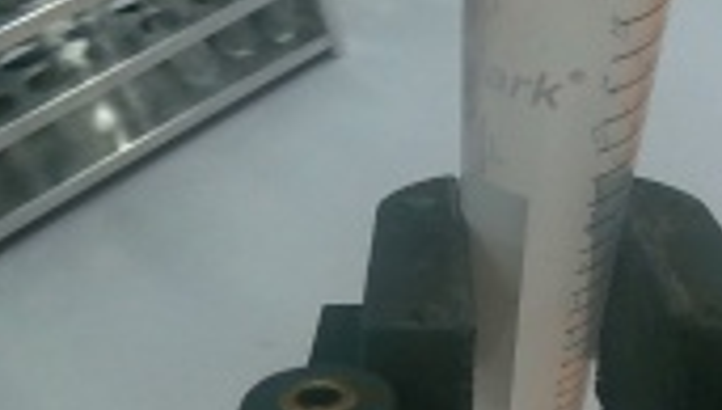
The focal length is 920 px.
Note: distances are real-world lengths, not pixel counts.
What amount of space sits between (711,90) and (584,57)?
0.895 ft

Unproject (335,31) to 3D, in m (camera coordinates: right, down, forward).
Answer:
(-0.009, -0.071, 0.387)

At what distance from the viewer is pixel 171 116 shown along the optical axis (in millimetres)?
360

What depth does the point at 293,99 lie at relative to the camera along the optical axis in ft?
1.234

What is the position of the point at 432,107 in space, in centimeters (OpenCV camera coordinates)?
(2.8, -3.7, 35.2)

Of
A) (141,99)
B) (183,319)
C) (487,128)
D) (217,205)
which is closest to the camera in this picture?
(487,128)

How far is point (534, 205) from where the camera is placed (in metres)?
0.082

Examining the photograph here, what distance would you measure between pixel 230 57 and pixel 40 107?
3.15 inches

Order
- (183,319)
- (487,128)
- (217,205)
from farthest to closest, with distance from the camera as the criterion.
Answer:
(217,205), (183,319), (487,128)

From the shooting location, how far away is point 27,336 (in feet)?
1.001

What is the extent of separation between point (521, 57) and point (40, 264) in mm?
287

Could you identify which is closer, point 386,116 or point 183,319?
point 183,319

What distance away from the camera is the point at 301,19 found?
386mm

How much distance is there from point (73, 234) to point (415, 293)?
0.280 metres

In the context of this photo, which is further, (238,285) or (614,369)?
(238,285)

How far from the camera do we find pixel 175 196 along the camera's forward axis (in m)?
0.344

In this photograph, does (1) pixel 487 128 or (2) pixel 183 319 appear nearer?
(1) pixel 487 128

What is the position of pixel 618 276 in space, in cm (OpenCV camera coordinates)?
(2.6, 0.7, 9.1)

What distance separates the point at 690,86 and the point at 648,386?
267 millimetres

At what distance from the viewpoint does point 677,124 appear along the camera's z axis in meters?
0.310

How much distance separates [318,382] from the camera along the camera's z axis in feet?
0.243

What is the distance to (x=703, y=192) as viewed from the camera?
0.923ft
